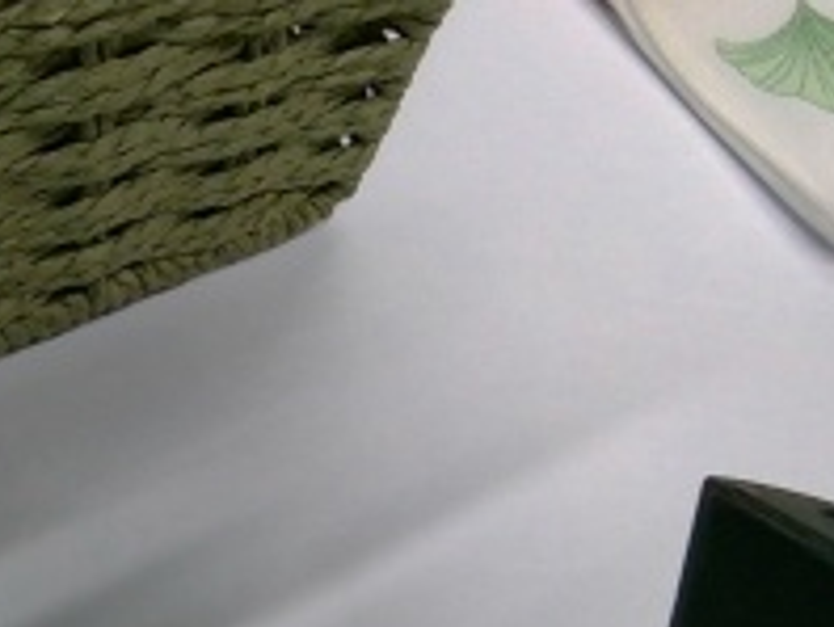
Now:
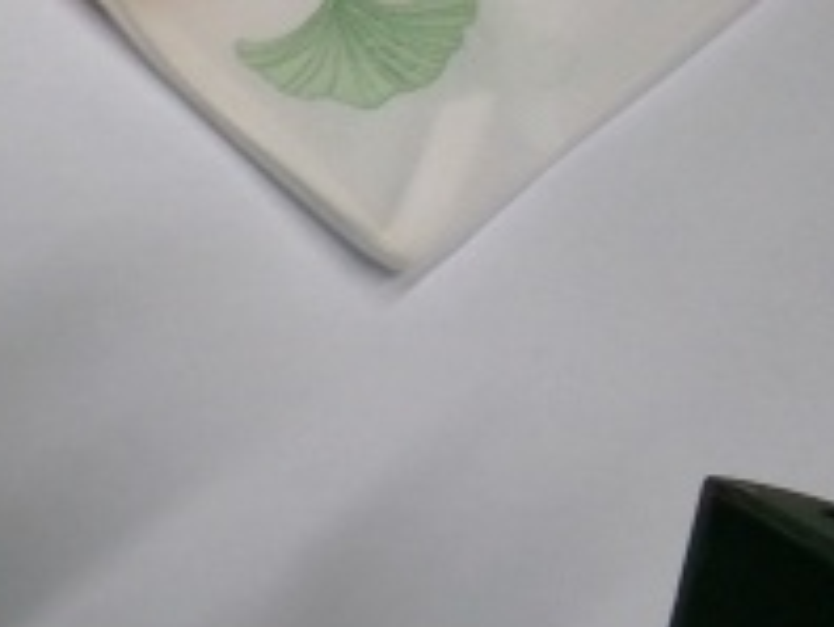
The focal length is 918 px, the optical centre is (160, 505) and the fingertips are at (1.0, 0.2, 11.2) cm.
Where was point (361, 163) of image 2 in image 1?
[826, 156]
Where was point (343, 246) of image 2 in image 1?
[800, 226]
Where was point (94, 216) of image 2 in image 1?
[588, 163]
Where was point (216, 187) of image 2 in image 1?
[694, 156]
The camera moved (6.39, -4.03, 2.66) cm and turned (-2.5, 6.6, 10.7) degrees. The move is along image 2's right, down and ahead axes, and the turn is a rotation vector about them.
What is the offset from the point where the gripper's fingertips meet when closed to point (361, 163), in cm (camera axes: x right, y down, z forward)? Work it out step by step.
Same point in image 1: (826, 156)
Lens distortion: small
With the camera's turn undone = (826, 156) rotated by (2.5, -6.6, -10.7) degrees = (614, 32)
Shift in x = 614 - 361 = 253 px
Pixels from centre = 614 - 160 = 454 px
Depth = (focal length * move right - pixels from centre * move ahead) / shift = (918 * 6.39 - 454 * 2.66) / 253 = (5866.02 - 1207.64) / 253 = 4658.38 / 253 = 18.4 cm
Right of the camera = (x - centre x) * depth / focal length = (361 - 160) * 18.4 / 918 = 4.0 cm
Down from the camera = (y - centre y) * depth / focal length = (163 - 505) * 18.4 / 918 = -6.9 cm
From the fingertips = (right, down, depth) - fingertips = (4.0, -6.9, 18.4) - (1.0, 0.2, 11.2) = (3.0, -7.1, 7.2) cm
Would the fingertips close on that exact spot? no
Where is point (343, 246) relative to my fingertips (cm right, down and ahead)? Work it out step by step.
Same point in image 1: (800, 226)
Lens distortion: small
With the camera's turn undone = (800, 226) rotated by (2.5, -6.6, -10.7) degrees = (602, 102)
Shift in x = 602 - 343 = 259 px
Pixels from centre = 602 - 160 = 442 px
Depth = (focal length * move right - pixels from centre * move ahead) / shift = (918 * 6.39 - 442 * 2.66) / 259 = (5866.02 - 1175.72) / 259 = 4690.3 / 259 = 18.1 cm
Right of the camera = (x - centre x) * depth / focal length = (343 - 160) * 18.1 / 918 = 3.6 cm
Down from the camera = (y - centre y) * depth / focal length = (246 - 505) * 18.1 / 918 = -5.1 cm
From the fingertips = (right, down, depth) - fingertips = (3.6, -5.1, 18.1) - (1.0, 0.2, 11.2) = (2.6, -5.3, 6.9) cm
Would the fingertips close on that exact spot? no
